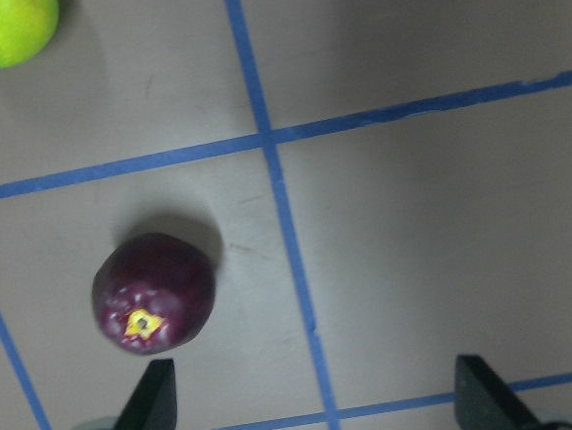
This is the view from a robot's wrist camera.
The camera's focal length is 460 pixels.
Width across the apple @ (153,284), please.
76 millimeters
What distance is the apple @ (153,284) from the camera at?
278 millimeters
